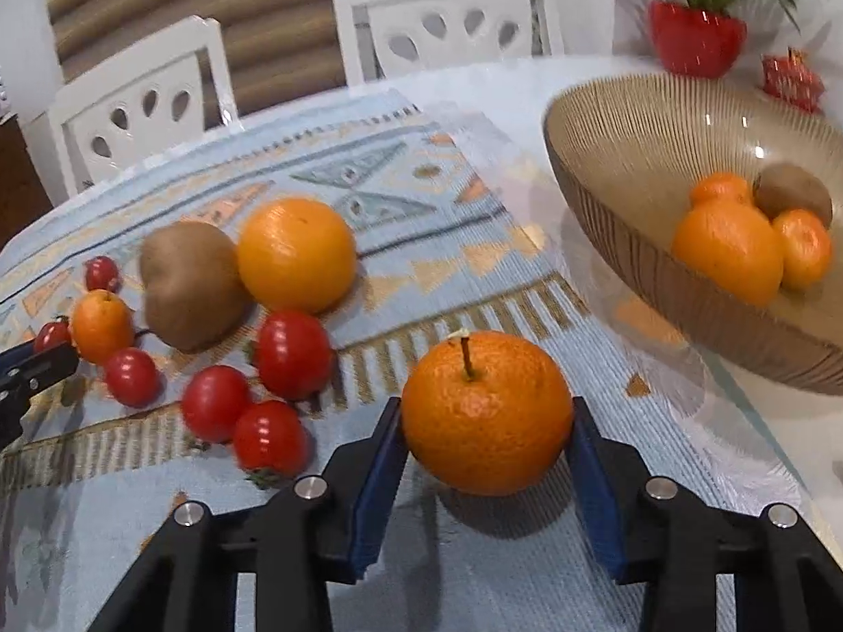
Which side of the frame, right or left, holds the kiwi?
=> right
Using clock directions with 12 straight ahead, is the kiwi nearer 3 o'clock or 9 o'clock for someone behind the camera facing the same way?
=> 3 o'clock
